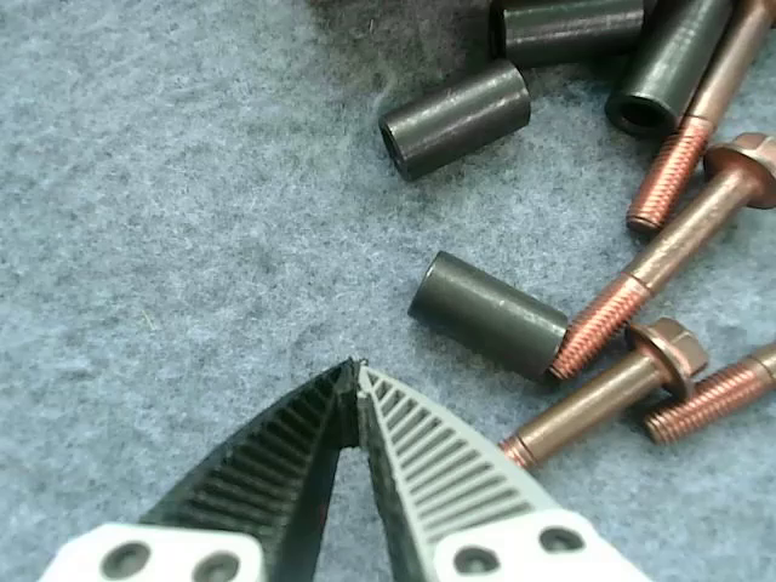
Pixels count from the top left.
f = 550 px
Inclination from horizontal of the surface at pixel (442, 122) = 8 deg
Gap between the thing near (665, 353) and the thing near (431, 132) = 5.4 cm
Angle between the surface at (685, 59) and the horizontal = 11 deg
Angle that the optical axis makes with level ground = 83 deg
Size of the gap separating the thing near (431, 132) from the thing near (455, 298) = 2.0 cm
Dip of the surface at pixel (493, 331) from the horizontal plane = 22 deg
